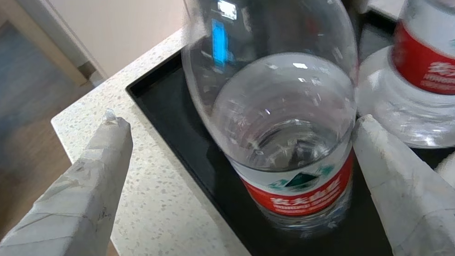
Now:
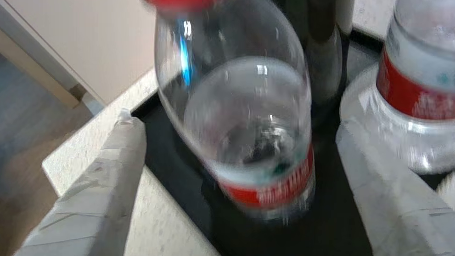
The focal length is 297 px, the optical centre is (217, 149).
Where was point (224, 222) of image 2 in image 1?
[227, 186]
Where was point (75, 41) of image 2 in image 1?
[89, 18]
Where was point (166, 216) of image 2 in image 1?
[171, 177]
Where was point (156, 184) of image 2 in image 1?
[163, 145]
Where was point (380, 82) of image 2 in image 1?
[394, 56]
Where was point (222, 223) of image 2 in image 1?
[225, 187]
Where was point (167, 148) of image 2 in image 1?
[176, 113]
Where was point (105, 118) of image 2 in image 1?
[117, 80]
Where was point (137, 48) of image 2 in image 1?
[150, 31]
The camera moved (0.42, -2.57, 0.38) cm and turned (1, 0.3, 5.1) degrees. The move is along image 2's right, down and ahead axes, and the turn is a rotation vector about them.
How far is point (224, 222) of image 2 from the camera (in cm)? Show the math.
In image 1: (227, 186)
Lens distortion: small
Without the rotation = (227, 186) rotated by (-1, -0.3, -5.1) degrees = (229, 190)
Parallax in y = 190 - 222 = -32 px
Pixels from centre = 190 - 149 = 41 px
Depth = (focal length * move down - pixels from centre * move ahead) / parallax = (297 * (-2.57) - 41 * 0.38) / (-32) = (-763.29 - 15.58) / (-32) = -778.87 / (-32) = 24.3 cm
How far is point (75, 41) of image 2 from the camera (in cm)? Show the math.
In image 1: (89, 18)
Lens distortion: small
Without the rotation = (89, 18) rotated by (-1, -0.3, -5.1) degrees = (77, 36)
Parallax in y = 36 - 41 = -5 px, too small to triangulate
Depth by eye: about 118.3 cm
